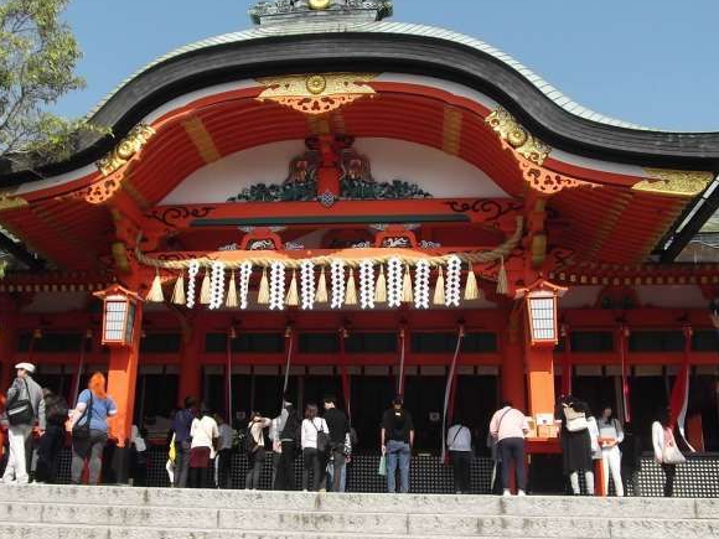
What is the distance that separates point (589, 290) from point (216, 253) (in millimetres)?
6349

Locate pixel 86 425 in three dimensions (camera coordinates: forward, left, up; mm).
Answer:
(9219, 3444, -1968)

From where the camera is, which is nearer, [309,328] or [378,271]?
[378,271]

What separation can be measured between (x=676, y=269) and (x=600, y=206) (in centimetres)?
159

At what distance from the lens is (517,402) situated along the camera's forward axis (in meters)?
12.5

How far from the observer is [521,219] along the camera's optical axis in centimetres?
1149

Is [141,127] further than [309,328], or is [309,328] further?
[309,328]

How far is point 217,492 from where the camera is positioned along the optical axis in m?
7.17

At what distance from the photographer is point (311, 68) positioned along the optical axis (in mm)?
10876

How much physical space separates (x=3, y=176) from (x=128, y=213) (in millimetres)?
1887

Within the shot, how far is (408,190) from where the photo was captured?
12015 mm

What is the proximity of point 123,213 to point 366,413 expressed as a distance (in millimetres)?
5523

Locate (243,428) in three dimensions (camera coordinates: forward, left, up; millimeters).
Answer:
(13336, 2083, -2850)

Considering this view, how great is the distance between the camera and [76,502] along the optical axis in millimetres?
7214

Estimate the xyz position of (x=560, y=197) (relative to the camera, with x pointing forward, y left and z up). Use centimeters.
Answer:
(1156, -301, 108)

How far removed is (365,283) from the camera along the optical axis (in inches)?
437

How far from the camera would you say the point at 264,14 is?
500 inches

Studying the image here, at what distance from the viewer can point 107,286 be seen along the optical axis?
12.1 meters

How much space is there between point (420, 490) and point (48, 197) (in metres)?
7.48

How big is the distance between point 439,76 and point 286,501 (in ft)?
21.4
